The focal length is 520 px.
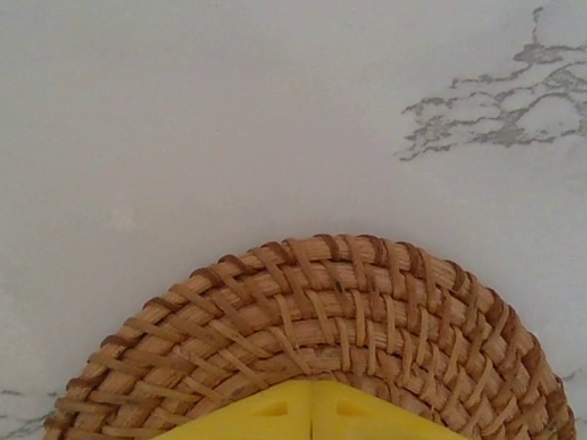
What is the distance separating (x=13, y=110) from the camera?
9.2 centimetres

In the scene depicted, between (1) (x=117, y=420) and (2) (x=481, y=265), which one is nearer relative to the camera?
(1) (x=117, y=420)

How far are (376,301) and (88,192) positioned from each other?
0.056 meters

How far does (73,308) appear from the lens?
91mm

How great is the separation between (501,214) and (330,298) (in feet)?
0.140

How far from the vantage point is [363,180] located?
10.3 centimetres

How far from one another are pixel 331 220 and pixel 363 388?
0.032 meters

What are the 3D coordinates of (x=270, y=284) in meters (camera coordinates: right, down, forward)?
(-0.004, 0.011, 0.091)

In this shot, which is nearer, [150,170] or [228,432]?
[228,432]

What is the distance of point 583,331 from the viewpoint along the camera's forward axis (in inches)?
4.29

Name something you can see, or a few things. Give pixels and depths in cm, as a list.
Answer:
- coaster (322, 318): 9.1 cm
- table (217, 81): 9.9 cm

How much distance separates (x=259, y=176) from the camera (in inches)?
3.90

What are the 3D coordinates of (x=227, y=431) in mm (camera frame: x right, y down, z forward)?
(-9, 30, 72)

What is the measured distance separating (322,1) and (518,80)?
45 mm

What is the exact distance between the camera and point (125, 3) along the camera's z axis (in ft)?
0.319

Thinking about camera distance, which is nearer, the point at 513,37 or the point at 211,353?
the point at 211,353

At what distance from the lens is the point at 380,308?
0.095 meters

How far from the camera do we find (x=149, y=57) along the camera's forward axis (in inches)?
3.82
